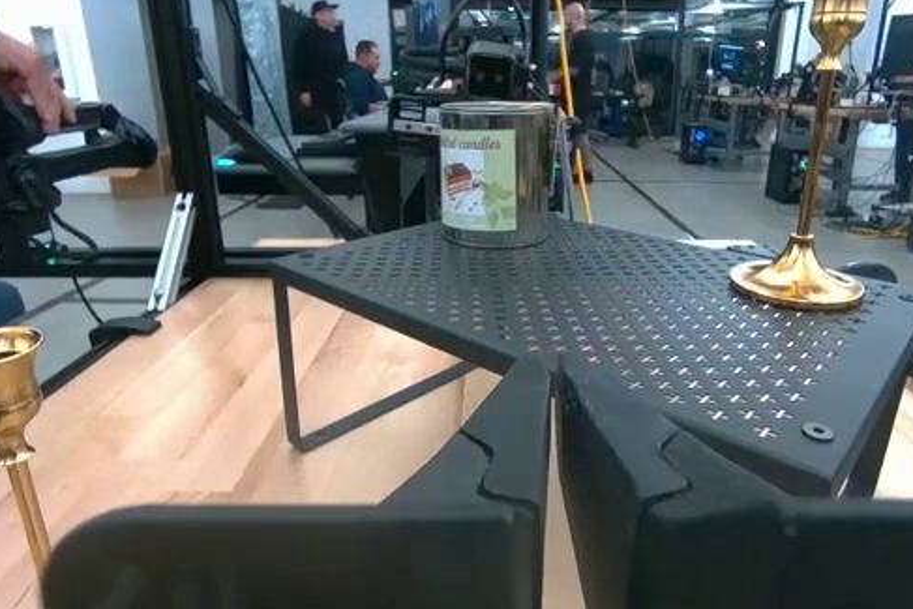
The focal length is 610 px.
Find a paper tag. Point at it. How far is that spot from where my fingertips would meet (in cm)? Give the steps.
Where the fingertips would meet: at (555, 379), depth ≈ 10.9 cm
Paper tag: at (477, 148), depth ≈ 38.8 cm
Forward = object depth - fingertip depth = 38.8 - 10.9 = 27.9 cm
Right of the fingertips ≈ -2.3 cm
Down from the fingertips ≈ -9.9 cm
Total distance = √(forward² + right² + down²) = √(27.9² + (-2.3)² + (-9.9)²) = 29.7 cm
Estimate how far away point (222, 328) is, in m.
0.62
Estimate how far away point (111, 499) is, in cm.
37.0
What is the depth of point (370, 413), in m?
0.46
